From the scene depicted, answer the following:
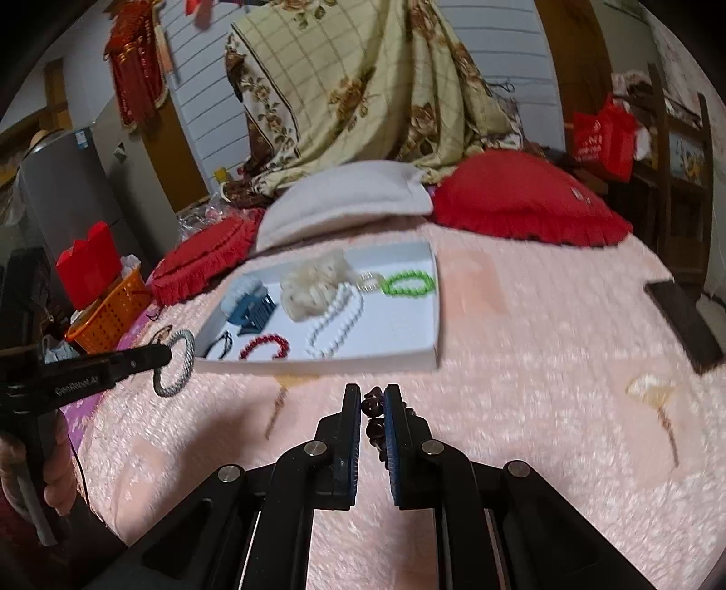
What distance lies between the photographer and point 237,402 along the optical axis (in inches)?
11.39

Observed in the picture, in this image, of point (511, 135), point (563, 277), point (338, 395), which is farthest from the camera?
point (511, 135)

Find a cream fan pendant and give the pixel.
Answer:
(651, 390)

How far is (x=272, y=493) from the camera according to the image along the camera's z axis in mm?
58

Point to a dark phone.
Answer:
(683,325)

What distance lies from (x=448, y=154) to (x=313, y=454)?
41.52 inches

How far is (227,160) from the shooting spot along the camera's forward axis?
110.6 centimetres

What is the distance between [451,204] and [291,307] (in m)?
0.348

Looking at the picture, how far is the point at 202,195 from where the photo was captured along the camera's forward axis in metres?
1.230

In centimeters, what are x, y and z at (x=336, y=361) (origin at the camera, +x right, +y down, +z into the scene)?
(-2.8, 3.7, 26.4)

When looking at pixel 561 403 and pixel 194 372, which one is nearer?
pixel 561 403

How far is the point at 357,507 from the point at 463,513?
0.161 m

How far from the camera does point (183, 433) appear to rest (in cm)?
27.0

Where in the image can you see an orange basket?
(111, 313)

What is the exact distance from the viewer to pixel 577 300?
0.262 m

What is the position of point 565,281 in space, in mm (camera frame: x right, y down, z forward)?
(256, -53, 290)

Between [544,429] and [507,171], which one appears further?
[507,171]

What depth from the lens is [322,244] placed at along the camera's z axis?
0.544m

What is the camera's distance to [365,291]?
1.230 ft

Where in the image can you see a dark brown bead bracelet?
(373,406)

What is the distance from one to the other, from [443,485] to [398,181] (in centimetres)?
52.7
